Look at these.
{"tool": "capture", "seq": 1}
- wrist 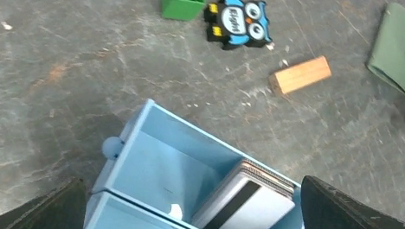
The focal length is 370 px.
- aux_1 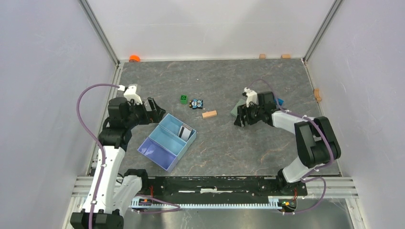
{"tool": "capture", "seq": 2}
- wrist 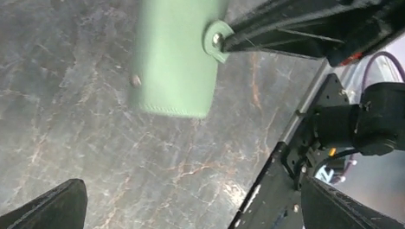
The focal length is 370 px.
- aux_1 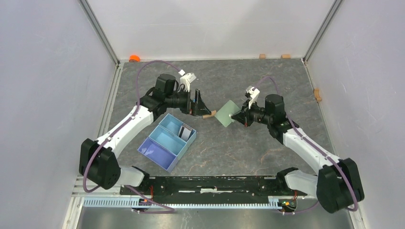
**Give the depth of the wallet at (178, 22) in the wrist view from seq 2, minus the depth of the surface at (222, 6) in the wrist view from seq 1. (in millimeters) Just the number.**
-180

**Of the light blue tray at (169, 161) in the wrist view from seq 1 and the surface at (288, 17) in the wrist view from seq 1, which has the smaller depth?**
light blue tray at (169, 161) in the wrist view from seq 1

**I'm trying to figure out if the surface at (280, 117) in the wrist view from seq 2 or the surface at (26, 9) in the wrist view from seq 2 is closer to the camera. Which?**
surface at (26, 9) in the wrist view from seq 2

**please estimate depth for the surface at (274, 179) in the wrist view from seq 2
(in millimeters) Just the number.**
501

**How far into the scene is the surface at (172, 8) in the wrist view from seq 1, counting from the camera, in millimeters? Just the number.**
364

